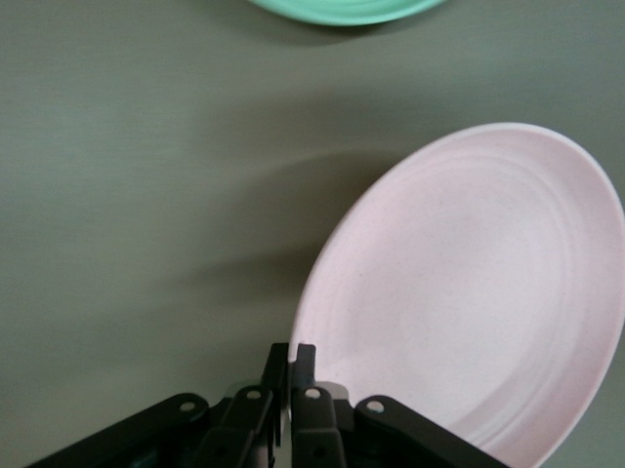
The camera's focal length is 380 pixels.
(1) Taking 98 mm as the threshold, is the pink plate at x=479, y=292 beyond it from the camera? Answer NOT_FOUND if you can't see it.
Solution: yes
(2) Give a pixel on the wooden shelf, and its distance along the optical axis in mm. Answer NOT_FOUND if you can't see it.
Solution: NOT_FOUND
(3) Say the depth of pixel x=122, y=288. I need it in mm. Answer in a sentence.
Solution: As far as I can tell, pixel x=122, y=288 is 222 mm from the camera.
